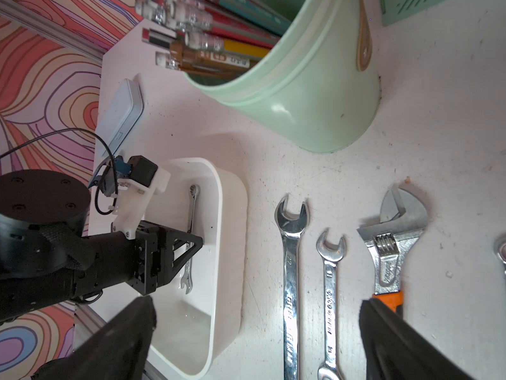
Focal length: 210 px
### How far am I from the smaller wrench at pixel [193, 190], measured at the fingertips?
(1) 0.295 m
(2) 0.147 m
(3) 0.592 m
1

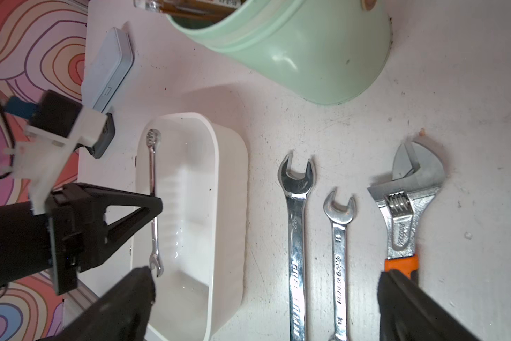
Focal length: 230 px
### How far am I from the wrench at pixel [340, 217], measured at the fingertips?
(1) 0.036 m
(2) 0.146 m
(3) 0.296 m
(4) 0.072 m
2

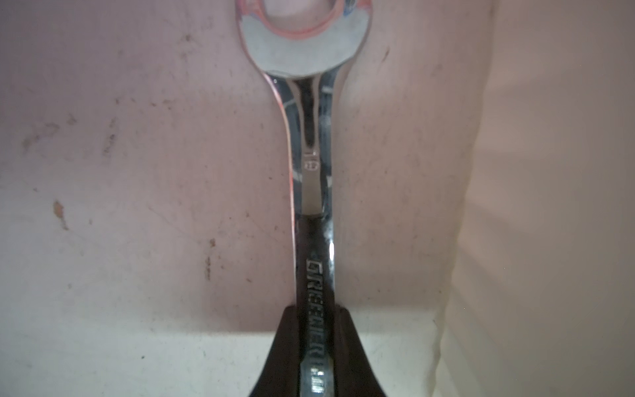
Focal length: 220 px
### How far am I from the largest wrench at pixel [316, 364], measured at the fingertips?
0.014 m.

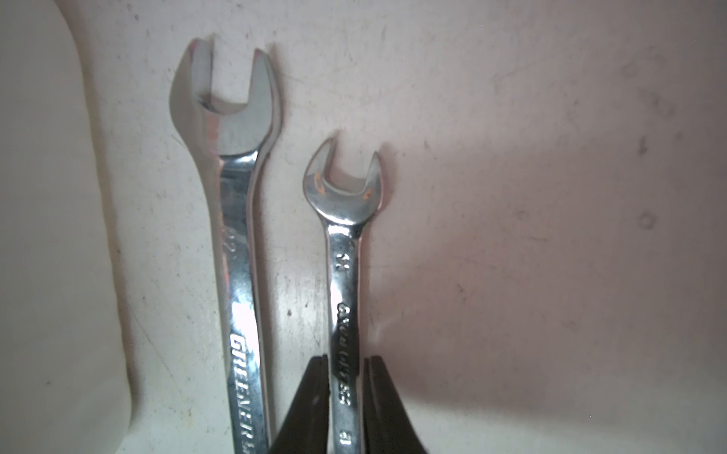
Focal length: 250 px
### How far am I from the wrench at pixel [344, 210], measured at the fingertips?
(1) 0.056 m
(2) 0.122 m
1

